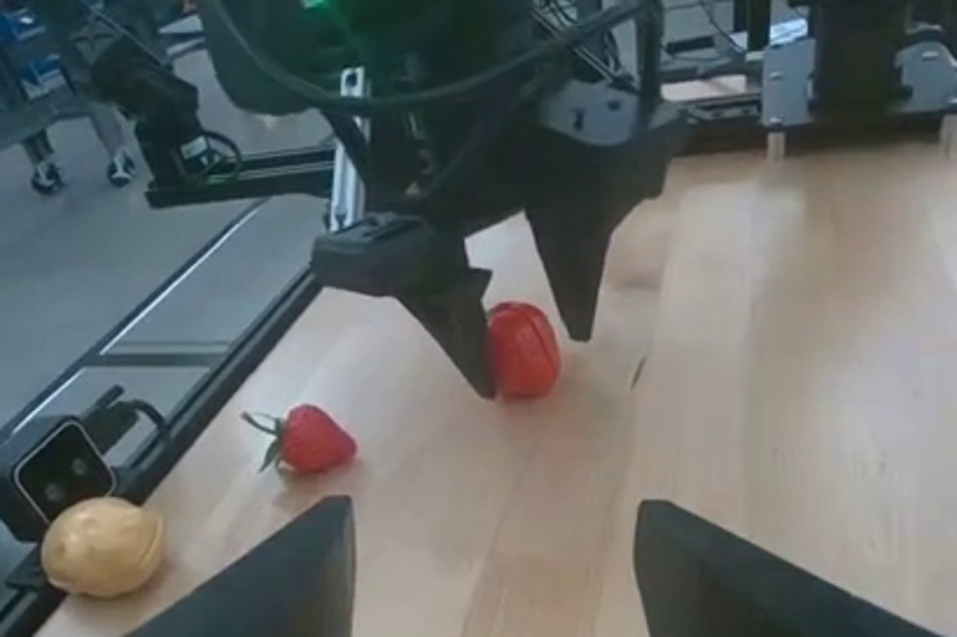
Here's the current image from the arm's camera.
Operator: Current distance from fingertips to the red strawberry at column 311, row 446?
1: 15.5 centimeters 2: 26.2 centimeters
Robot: 2
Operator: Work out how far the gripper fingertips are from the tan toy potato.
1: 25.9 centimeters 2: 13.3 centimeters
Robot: 1
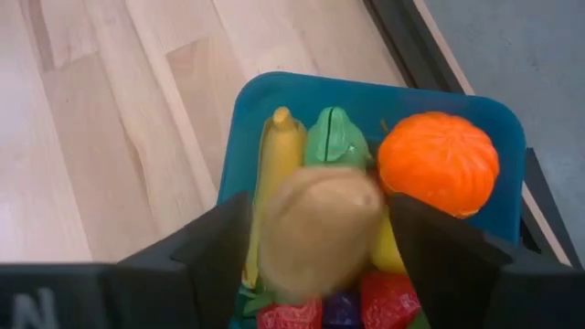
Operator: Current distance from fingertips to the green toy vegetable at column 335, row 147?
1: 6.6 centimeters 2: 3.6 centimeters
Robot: 2
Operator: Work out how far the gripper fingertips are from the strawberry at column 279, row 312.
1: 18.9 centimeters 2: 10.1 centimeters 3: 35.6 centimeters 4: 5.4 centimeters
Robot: 4
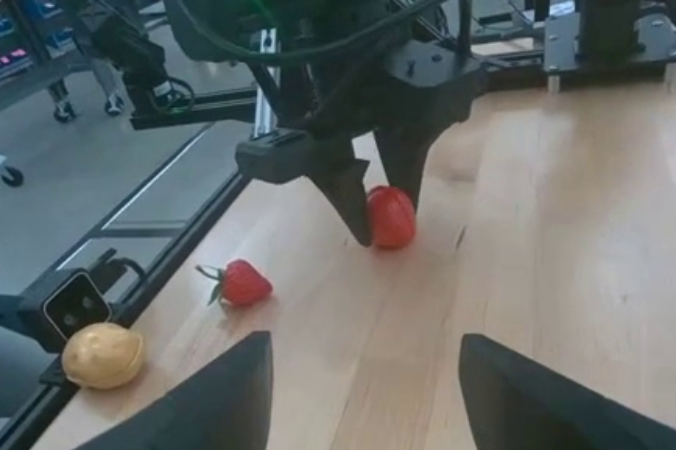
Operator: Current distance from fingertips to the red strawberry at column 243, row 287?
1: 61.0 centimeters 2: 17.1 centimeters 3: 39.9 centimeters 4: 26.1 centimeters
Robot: 4
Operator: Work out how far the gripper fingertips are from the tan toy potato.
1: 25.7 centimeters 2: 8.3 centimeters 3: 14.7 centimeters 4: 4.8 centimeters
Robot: 1
